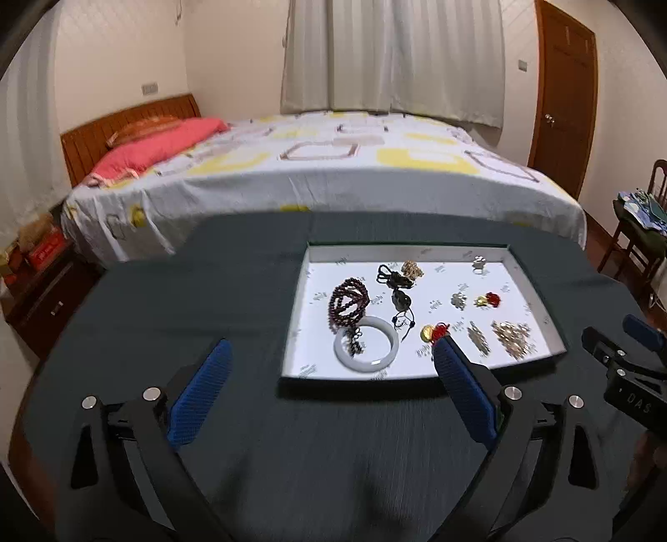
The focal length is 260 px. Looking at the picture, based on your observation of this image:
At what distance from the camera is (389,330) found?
27.4cm

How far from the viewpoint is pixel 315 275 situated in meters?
0.362

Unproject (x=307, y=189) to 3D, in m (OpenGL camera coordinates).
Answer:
(-0.060, 0.183, -0.567)

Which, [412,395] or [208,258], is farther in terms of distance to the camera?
[208,258]

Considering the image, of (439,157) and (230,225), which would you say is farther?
(439,157)

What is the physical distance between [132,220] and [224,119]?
1.556m

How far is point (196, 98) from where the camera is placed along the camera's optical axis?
160.4cm

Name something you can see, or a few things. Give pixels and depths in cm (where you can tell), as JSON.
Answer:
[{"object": "dark tablecloth", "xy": [166, 300], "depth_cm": 32.9}, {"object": "pale bangle", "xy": [366, 348]}, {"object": "silvery chain", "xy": [478, 336]}, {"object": "black cord pendant", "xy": [398, 292]}, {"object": "silver ring", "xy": [480, 264]}]

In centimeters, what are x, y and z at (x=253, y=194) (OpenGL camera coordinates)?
(-19.6, 18.4, -58.8)

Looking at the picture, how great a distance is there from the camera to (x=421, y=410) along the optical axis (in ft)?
0.681

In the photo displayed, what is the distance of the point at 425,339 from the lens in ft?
0.878

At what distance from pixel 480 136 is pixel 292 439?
215.7cm

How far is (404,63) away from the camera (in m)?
1.292

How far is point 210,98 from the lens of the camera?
1.615 meters

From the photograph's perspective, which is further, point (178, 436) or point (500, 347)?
point (500, 347)

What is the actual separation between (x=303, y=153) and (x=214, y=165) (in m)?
0.277

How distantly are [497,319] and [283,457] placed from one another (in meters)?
0.293

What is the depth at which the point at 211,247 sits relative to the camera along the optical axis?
444mm
